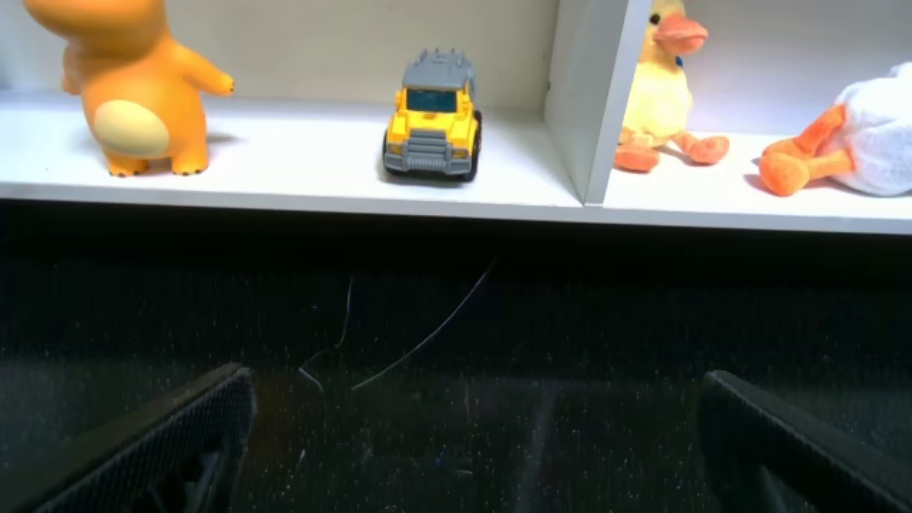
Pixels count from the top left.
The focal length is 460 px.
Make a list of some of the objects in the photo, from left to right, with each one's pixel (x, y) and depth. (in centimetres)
- orange dinosaur figurine: [138, 87]; 27.5 cm
- yellow toy truck: [435, 127]; 29.9 cm
- yellow duck plush toy: [660, 103]; 34.5 cm
- white plush toy: [864, 143]; 30.6 cm

